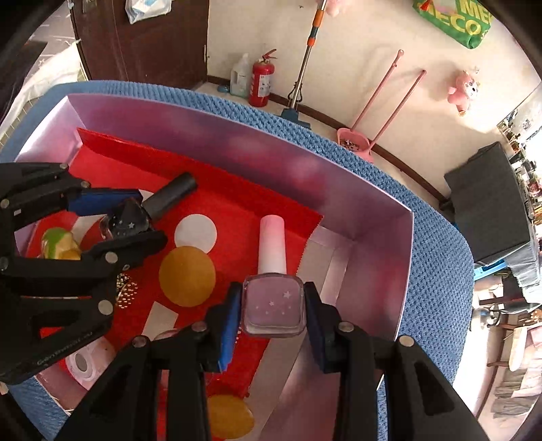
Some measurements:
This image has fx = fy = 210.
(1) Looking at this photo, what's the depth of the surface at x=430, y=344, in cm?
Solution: 15.0
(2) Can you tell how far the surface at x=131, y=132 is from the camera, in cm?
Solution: 12.0
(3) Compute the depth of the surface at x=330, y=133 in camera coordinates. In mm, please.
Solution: 1157
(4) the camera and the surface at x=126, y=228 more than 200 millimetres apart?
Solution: no
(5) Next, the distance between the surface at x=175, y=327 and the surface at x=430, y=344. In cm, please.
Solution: 24.3
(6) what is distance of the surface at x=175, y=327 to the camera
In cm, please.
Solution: 12.2
